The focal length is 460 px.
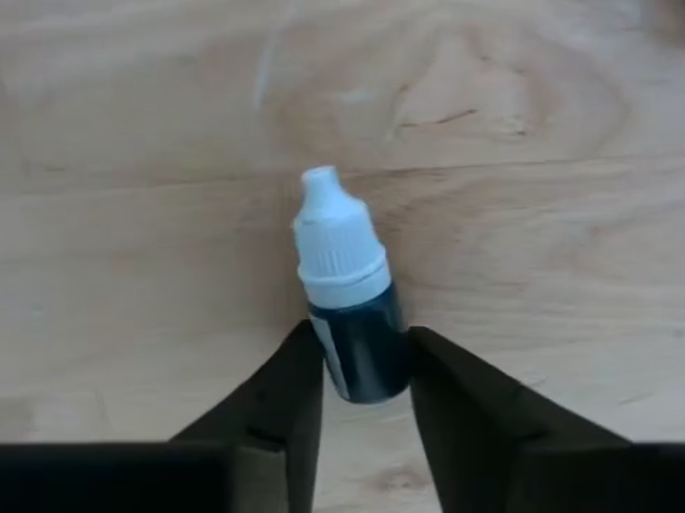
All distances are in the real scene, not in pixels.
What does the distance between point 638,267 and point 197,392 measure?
10.8 cm

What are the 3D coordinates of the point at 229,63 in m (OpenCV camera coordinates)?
(-0.020, -0.034, 0.081)

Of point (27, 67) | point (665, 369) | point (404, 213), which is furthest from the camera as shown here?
point (665, 369)

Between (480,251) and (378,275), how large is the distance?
28mm

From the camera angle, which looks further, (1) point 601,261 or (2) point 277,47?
(1) point 601,261

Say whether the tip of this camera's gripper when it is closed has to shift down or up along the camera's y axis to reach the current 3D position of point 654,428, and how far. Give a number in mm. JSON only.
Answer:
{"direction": "down", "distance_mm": 29}

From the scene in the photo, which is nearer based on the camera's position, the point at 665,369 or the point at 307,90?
the point at 307,90

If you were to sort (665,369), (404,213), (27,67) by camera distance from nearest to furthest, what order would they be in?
(27,67) < (404,213) < (665,369)

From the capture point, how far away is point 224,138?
86 millimetres

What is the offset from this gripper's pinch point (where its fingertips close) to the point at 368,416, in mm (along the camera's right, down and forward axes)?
(2, 21, 8)

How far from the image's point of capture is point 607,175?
0.101 meters

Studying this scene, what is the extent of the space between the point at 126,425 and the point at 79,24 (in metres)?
0.086

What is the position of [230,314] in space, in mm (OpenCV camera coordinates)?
(-25, 13, 100)

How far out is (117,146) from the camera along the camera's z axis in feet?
0.272

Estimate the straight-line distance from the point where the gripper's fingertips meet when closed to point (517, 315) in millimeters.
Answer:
37

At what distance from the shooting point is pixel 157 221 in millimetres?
90

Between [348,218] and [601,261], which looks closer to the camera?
[348,218]

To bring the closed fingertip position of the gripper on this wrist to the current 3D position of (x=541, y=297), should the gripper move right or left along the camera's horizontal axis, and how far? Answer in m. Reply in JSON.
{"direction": "right", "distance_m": 0.042}

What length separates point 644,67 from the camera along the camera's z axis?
0.093m

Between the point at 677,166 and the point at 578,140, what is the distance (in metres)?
0.025

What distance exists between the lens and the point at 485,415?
67 mm

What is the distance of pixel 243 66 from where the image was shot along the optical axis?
8.1cm

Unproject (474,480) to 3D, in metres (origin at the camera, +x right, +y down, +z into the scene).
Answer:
(0.020, 0.035, 0.072)

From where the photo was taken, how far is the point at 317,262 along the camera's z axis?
0.284ft

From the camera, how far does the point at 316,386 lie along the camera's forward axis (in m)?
0.083

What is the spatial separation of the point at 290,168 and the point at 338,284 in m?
0.024

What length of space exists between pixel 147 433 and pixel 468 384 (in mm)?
79
